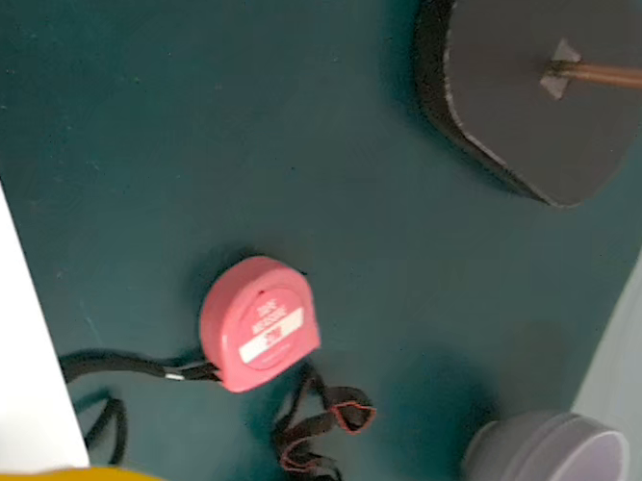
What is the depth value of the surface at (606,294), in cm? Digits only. 61.2
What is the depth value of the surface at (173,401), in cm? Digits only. 32.0
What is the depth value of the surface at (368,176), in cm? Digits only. 37.1
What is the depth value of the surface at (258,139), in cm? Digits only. 30.9
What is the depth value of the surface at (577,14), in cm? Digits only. 42.3
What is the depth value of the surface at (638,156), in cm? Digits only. 57.2
